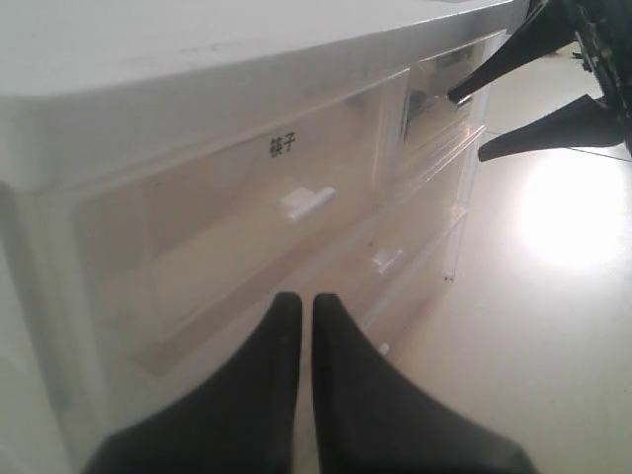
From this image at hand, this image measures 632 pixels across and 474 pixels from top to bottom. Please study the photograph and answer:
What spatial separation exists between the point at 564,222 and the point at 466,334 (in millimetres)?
241

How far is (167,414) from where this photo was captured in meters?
0.064

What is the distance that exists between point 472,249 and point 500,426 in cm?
21.4

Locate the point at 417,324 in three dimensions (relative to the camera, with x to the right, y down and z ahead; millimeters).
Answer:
(84, 89, 398)

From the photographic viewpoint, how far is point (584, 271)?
0.466 metres

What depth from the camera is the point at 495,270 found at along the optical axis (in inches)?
18.33

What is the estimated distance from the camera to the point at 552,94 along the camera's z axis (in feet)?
3.334

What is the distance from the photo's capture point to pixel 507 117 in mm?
877

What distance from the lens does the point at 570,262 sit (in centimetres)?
47.9

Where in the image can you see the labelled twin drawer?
(248, 218)

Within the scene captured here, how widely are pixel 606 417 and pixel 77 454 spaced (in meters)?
0.327

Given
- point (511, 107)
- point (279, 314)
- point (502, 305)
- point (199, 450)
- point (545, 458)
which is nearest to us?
point (199, 450)

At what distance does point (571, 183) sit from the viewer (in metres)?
0.642

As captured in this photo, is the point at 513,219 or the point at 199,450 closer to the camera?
the point at 199,450

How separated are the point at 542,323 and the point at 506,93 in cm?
73.9

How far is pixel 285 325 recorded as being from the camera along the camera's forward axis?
9.6cm

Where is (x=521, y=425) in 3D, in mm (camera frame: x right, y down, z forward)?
(133, 134, 313)

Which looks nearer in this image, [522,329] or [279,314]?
[279,314]
